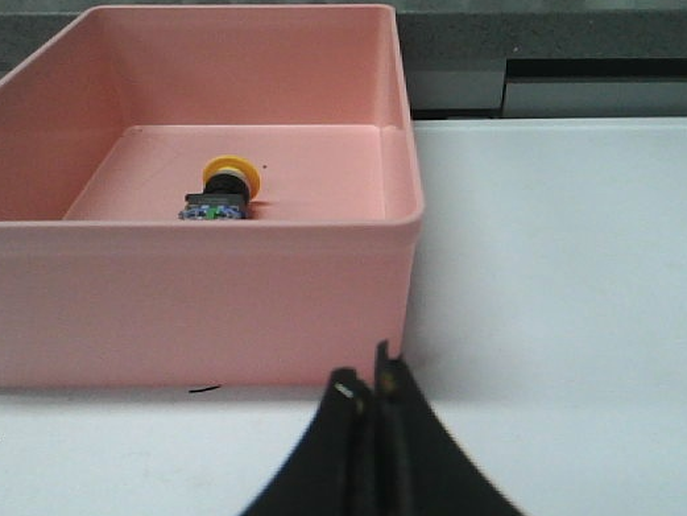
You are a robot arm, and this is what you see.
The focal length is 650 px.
Depth of the open rectangular pink plastic bin near (207, 285) from the viewer?
A) 19 in
B) 33 in
C) 11 in
D) 6 in
Answer: C
Say the depth of point (665, 475).
A) 11 in
B) 22 in
Answer: A
Depth reading at point (205, 484)?
A) 6 in
B) 43 in
C) 22 in
D) 11 in
Answer: D
